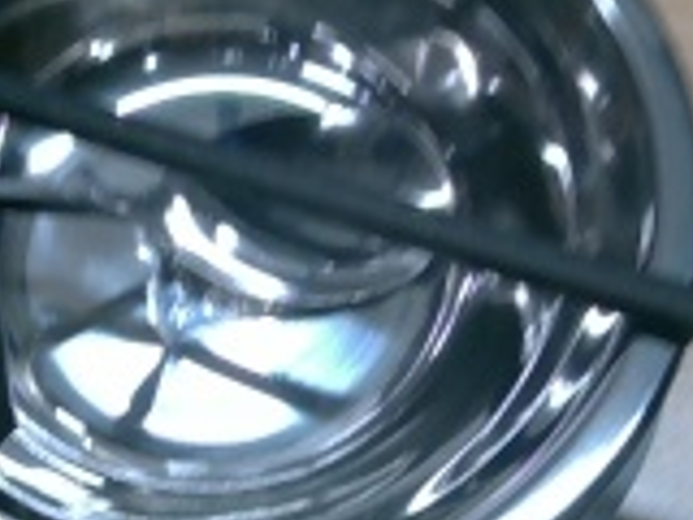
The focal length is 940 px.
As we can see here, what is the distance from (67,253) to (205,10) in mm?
51

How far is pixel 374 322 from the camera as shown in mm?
159

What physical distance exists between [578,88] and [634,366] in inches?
1.91

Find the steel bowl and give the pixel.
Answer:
(188,210)

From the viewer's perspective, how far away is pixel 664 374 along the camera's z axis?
0.377ft

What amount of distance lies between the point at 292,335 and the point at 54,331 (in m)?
0.039

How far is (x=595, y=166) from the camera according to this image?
13.9 cm

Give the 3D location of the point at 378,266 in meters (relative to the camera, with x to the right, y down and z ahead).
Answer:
(0.006, 0.001, 0.159)

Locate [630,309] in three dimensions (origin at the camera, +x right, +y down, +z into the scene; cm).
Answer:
(3.6, 0.6, 11.9)

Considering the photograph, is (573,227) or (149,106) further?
(149,106)

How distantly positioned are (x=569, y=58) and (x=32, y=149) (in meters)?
0.091

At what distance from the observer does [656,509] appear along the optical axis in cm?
15.8

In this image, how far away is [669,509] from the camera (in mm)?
159

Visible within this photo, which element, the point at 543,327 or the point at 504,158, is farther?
the point at 504,158

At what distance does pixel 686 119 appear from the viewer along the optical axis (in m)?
0.129

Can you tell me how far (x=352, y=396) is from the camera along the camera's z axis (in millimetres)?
156

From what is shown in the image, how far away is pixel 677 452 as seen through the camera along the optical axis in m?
0.162
